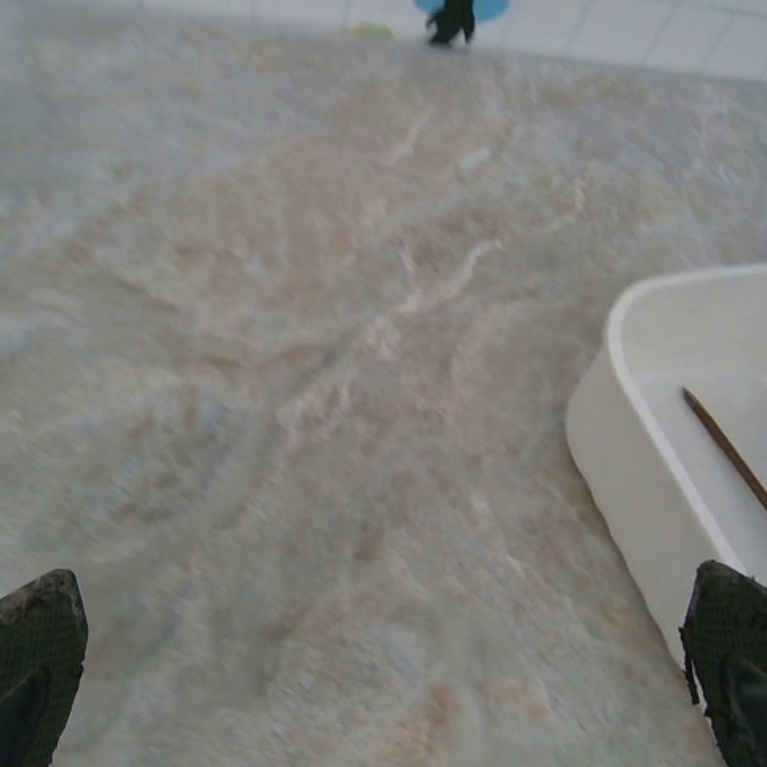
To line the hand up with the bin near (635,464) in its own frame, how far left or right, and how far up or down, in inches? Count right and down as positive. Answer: 3.6, 2.2
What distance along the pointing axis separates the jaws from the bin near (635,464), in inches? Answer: 4.7
